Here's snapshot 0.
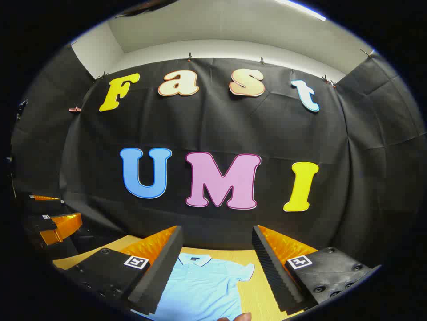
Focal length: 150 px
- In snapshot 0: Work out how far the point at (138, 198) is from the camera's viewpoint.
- approximately 25.9 inches
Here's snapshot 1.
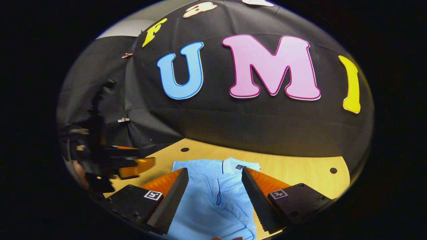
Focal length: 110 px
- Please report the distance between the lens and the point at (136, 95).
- approximately 26.3 inches
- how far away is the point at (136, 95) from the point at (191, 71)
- approximately 22.4 inches
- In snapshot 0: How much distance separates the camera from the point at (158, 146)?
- approximately 26.2 inches
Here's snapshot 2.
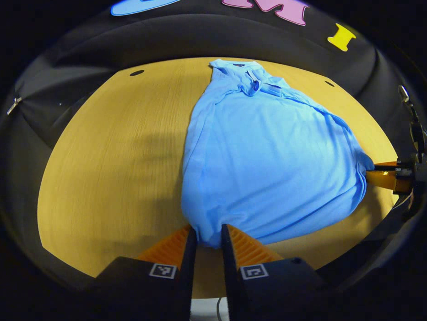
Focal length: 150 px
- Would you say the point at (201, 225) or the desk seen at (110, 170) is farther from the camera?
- the desk seen at (110, 170)
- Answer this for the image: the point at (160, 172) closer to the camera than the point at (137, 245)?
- no
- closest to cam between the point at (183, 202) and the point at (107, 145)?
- the point at (183, 202)
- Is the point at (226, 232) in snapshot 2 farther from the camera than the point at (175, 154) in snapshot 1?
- no
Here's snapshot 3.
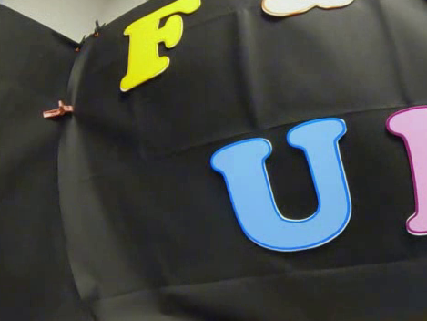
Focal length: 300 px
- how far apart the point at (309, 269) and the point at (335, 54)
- approximately 21.2 inches
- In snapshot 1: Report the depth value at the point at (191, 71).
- approximately 17.2 inches
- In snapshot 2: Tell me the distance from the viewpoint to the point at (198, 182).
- approximately 6.1 inches
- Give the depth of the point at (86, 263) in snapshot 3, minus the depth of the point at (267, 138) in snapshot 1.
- 10.8 inches
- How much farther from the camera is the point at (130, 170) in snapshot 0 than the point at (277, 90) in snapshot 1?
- 13.0 inches
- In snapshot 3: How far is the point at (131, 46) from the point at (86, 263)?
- approximately 26.7 inches
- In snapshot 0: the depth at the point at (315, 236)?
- approximately 24.3 inches
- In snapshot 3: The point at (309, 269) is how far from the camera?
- approximately 22.5 inches
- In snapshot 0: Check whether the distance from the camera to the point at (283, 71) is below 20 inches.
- no
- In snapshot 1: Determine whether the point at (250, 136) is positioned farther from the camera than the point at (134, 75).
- no
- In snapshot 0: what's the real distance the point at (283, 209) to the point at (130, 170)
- approximately 32.4 inches
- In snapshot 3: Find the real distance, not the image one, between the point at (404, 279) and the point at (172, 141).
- approximately 26.0 inches
